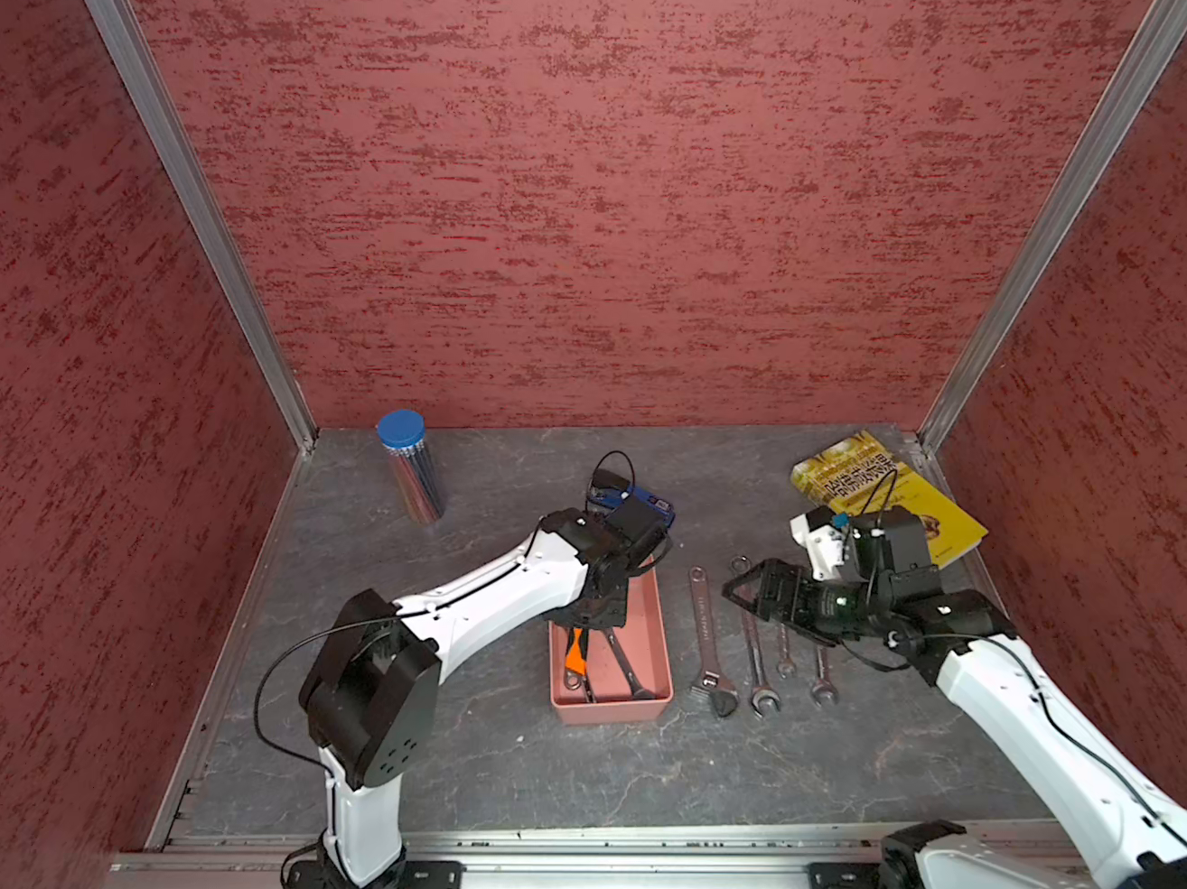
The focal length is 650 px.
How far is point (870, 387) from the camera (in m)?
1.187
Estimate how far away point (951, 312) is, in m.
1.072
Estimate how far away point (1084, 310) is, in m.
0.895
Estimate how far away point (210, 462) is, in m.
0.967
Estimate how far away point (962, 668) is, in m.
0.527
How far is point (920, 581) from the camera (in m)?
0.616
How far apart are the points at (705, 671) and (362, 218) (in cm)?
81.6
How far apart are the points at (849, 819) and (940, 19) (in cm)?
96.0
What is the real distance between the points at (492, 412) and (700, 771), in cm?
72.9
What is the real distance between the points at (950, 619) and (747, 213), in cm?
63.6
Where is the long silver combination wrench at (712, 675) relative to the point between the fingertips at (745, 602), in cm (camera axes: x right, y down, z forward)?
-1.7, 12.5, 12.9
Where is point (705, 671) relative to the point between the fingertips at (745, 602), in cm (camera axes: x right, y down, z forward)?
-2.6, 12.1, 13.2
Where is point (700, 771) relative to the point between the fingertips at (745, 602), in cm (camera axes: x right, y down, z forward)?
-4.6, 22.9, 5.4
